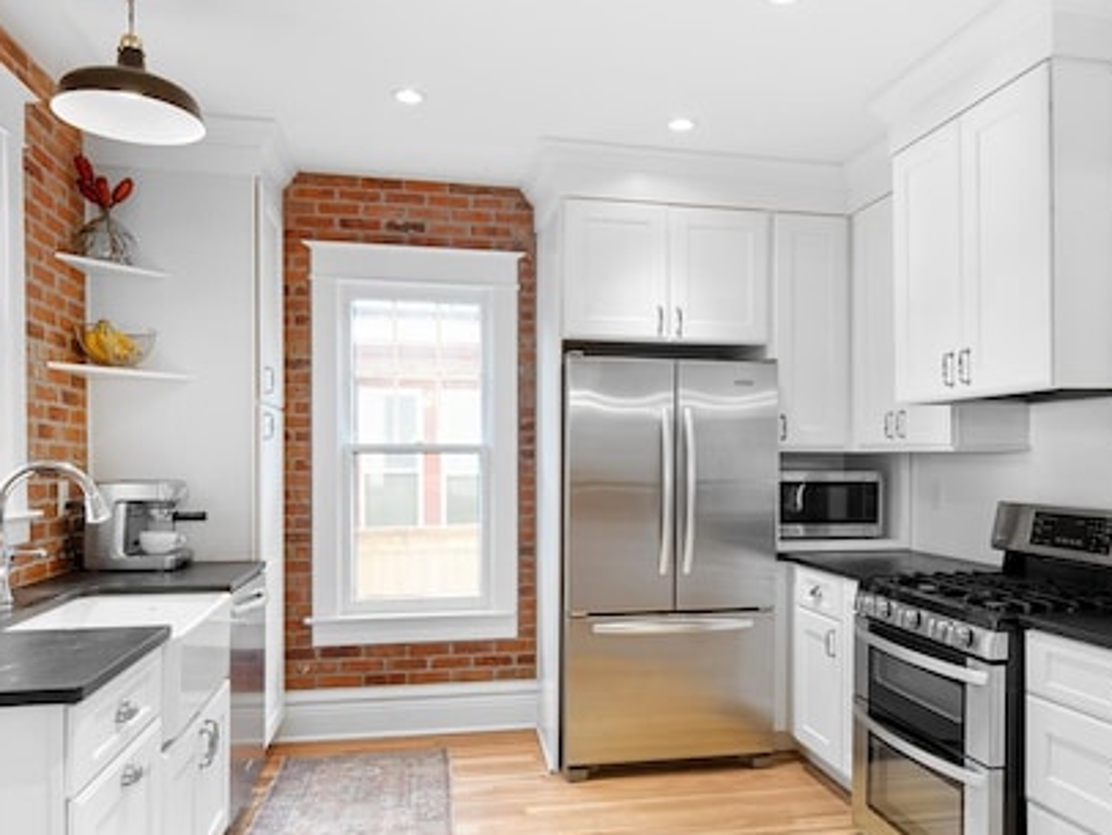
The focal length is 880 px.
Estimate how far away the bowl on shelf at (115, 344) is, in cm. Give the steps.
Opposite edges: (75, 335), (151, 351)
Real size ≈ 28.8 cm
Size in pixels = sqrt((151 - 75)^2 + (351 - 335)^2) = 78 px
Depth = focal length * real size / size in pixels = 880 * 28.8 / 78 = 324.9 cm
